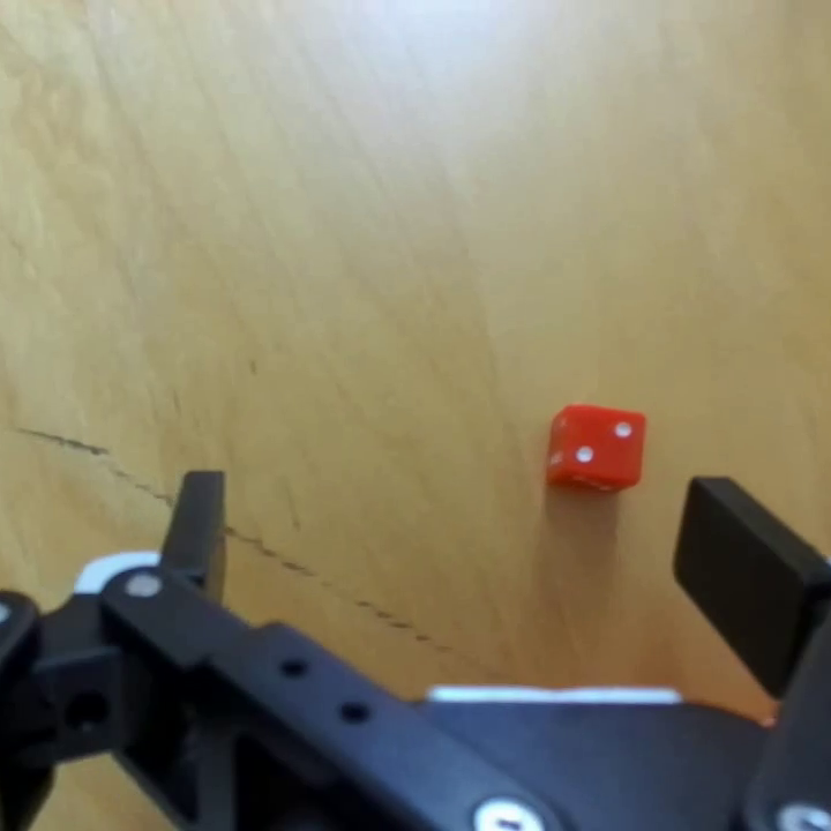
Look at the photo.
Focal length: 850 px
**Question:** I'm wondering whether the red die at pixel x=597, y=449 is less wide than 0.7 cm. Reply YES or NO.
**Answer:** NO

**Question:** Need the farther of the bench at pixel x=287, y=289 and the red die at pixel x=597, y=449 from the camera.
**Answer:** the bench

